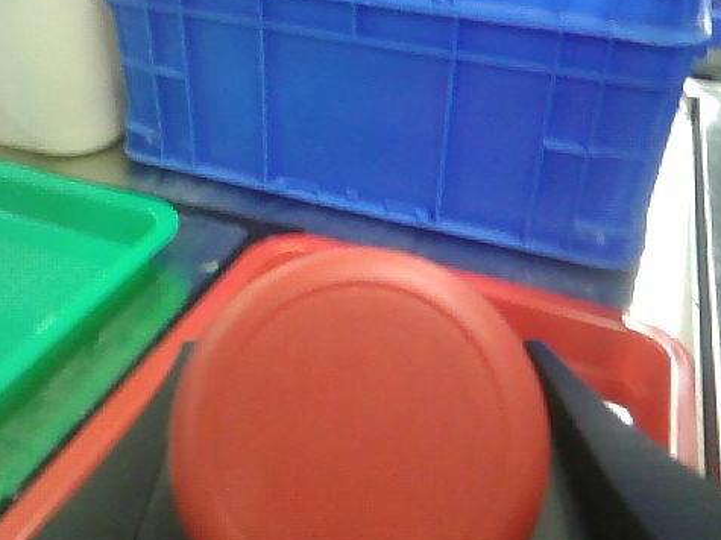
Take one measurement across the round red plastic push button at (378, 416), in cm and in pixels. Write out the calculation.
Real size ≈ 4.0 cm
Opposite edges: (173, 416), (545, 416)
Apparent size = 545 - 173 = 372 px
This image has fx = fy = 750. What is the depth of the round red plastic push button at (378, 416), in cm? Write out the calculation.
Depth = focal length * real size / apparent size = 750 * 4.0 / 372 = 8.1 cm
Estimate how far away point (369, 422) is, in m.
0.079
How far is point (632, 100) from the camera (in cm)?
45.5
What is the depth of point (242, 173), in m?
0.591
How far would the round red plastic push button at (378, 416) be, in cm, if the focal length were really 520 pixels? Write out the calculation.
Depth = focal length * real size / apparent size = 520 * 4.0 / 372 = 5.6 cm
